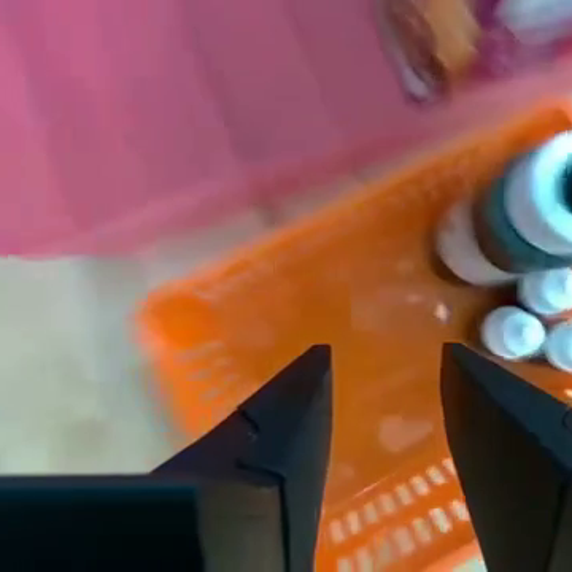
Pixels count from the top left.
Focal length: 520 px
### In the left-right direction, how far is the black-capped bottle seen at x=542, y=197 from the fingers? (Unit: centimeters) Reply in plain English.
The lateral shift required before the jaws line up with the black-capped bottle seen at x=542, y=197 is 3.4 centimeters right.

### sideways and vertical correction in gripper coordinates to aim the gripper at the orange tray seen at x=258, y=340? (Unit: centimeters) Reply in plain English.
The in-plane displacement from the gripper axis to the orange tray seen at x=258, y=340 amounts to 4.7 centimeters left and 3.9 centimeters down.

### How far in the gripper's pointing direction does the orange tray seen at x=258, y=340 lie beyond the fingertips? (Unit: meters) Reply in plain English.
To be level with the orange tray seen at x=258, y=340, the gripper must still advance 0.090 meters.

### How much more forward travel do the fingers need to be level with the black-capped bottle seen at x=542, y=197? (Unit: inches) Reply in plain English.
Moving straight along its axis, the tool tip reaches the level of the black-capped bottle seen at x=542, y=197 after 0.9 inches.

